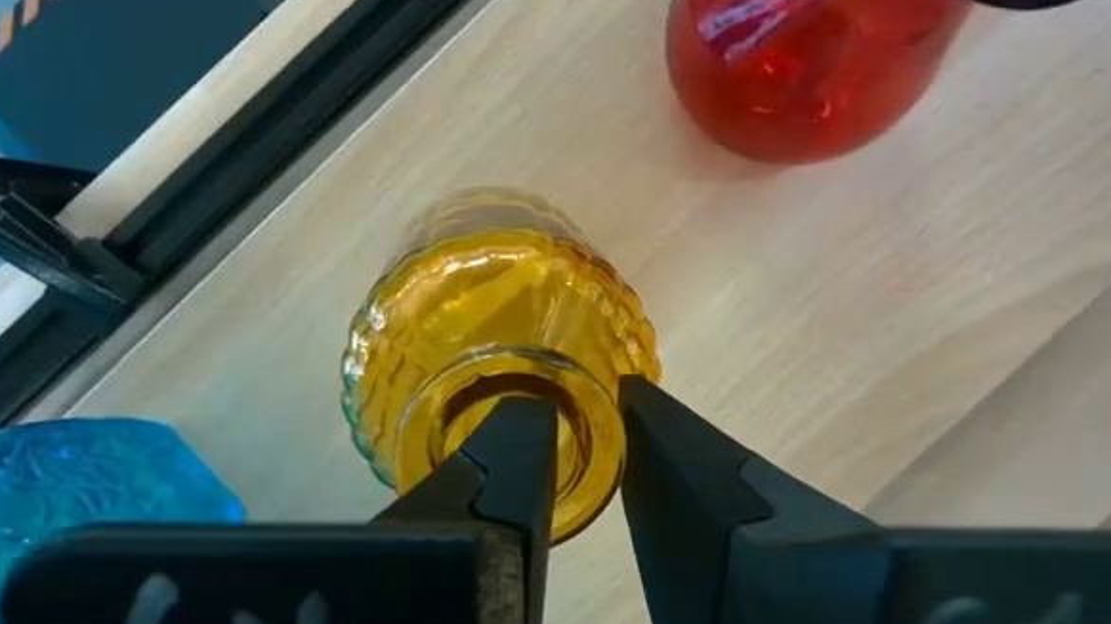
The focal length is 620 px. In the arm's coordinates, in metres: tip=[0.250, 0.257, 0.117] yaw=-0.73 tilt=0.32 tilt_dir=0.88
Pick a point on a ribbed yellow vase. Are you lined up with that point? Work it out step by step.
Ribbed yellow vase: pixel (493, 319)
Where the gripper would land: (593, 402)
Error right in the image: about -0.018 m
Error up in the image: about 0.015 m
Image right, in the arm's axes = (cos(yaw), sin(yaw)) = (cos(-0.73), sin(-0.73)) = (0.745, -0.667)
Image up, in the arm's axes = (-sin(yaw), cos(yaw)) = (0.667, 0.745)
Move = error right * image right + error up * image up = -0.018 * (0.745, -0.667) + 0.015 * (0.667, 0.745) = (-0.003, 0.023) m
Goal = tip + move = (0.250, 0.257) + (-0.003, 0.023) = (0.247, 0.280) m
Distance to move = sqrt((-0.003)^2 + 0.023^2) = 0.023 m
Lined up (within 0.02 m)? 0.023 >= 0.02, so no
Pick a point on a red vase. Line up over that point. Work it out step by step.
Red vase: pixel (810, 52)
Where the gripper would land: (593, 402)
Error right in the image: about 0.049 m
Error up in the image: about 0.071 m
Image right, in the arm's axes = (cos(yaw), sin(yaw)) = (cos(-0.73), sin(-0.73)) = (0.745, -0.667)
Image up, in the arm's axes = (-sin(yaw), cos(yaw)) = (0.667, 0.745)
Move = error right * image right + error up * image up = 0.049 * (0.745, -0.667) + 0.071 * (0.667, 0.745) = (0.084, 0.020) m
Goal = tip + move = (0.250, 0.257) + (0.084, 0.020) = (0.334, 0.277) m
Distance to move = sqrt(0.084^2 + 0.020^2) = 0.086 m
Lined up to begin with (within 0.02 m)? 0.086 >= 0.02, so no
